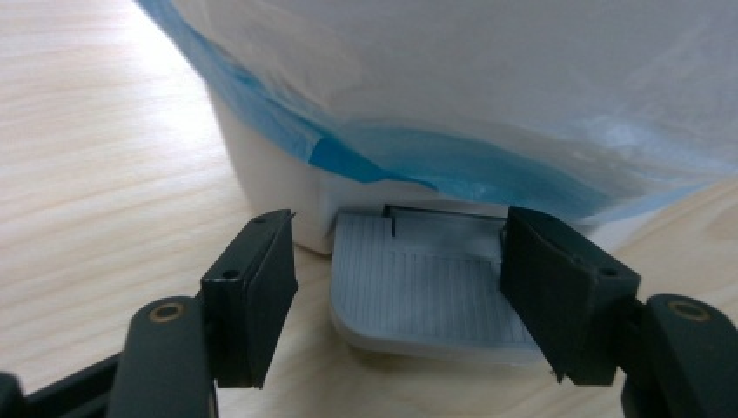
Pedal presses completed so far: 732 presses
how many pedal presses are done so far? 732 presses
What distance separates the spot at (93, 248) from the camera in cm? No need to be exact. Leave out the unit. 13
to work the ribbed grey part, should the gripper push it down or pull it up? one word Down
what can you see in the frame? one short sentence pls A white bin with a blue-edged plastic liner and a grey ribbed pedal, on a pale wood-look surface, with black gripper fingers in front.
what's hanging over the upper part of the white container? a plastic liner with a blue edge
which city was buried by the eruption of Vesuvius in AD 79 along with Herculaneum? Pompeii
